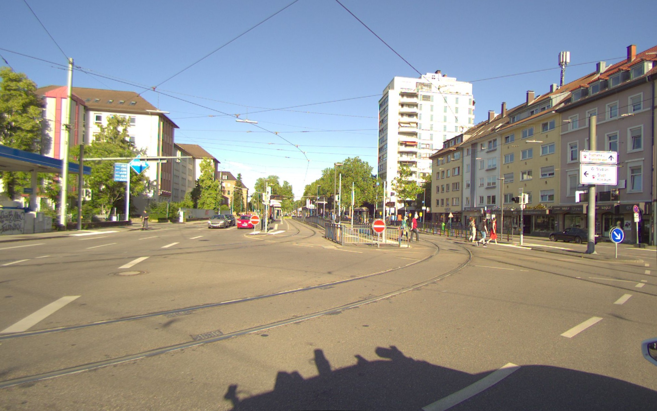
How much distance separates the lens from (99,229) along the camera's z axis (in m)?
25.6

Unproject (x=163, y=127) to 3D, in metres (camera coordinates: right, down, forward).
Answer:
(-29.56, -13.65, 59.49)

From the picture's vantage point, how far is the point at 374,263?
33.2 ft

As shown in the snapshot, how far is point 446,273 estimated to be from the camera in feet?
28.4

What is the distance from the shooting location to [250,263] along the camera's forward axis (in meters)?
9.18

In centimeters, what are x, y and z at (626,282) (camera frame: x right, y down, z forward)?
(726, 176, 829)

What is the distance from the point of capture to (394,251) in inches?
526

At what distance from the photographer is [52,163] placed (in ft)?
87.4

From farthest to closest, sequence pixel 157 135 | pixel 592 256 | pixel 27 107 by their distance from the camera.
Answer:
1. pixel 157 135
2. pixel 27 107
3. pixel 592 256

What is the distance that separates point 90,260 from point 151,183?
53285mm

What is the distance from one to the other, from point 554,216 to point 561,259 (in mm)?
32624

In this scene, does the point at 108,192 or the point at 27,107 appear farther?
the point at 27,107

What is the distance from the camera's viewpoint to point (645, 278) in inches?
345

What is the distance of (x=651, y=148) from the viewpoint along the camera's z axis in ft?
97.2

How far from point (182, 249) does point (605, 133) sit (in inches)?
1601

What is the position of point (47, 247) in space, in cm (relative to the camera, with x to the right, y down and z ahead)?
(-999, 134, 1187)

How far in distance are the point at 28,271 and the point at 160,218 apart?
4533 cm

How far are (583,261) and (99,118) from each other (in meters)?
66.1

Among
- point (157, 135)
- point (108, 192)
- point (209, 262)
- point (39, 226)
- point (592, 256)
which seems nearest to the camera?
point (209, 262)

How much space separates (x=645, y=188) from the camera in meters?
30.1

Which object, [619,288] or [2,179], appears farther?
[2,179]

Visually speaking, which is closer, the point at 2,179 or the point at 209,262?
the point at 209,262

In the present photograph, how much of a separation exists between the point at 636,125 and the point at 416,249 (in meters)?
30.8
